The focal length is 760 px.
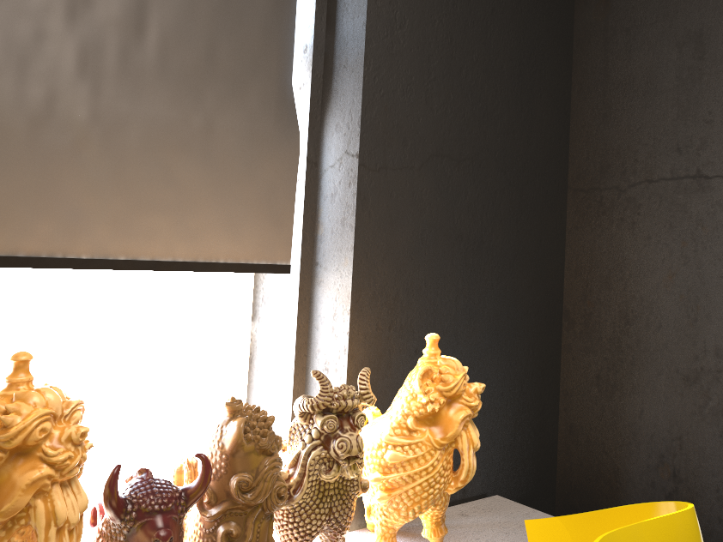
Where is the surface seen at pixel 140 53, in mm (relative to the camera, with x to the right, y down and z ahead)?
(-636, -624, 2124)

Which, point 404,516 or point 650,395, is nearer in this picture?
point 404,516

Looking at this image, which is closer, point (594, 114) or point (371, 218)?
point (371, 218)

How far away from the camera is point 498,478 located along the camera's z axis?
290 centimetres

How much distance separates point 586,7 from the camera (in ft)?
9.92

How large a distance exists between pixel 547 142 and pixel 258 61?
4.08 ft

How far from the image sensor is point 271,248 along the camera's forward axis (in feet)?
8.06

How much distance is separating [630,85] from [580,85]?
23cm

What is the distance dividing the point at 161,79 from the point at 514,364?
5.46ft

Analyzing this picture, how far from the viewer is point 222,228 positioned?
7.66ft

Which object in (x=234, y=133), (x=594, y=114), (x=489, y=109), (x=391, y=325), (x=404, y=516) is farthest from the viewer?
(x=594, y=114)

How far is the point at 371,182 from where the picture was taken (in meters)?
2.42

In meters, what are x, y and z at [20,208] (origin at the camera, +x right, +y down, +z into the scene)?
(-0.89, -0.16, 1.95)

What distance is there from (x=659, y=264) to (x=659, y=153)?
406 millimetres

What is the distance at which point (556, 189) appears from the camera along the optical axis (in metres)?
3.05

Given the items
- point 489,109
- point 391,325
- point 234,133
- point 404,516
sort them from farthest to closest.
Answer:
point 489,109
point 391,325
point 234,133
point 404,516

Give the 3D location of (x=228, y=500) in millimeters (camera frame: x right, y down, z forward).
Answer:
(-285, 490, 1678)

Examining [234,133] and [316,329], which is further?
[316,329]

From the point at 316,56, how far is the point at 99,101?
30.7 inches

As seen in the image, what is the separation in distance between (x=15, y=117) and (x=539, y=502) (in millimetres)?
2350

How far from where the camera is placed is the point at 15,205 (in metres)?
1.94

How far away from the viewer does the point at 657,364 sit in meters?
2.80

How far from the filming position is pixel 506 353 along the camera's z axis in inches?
114
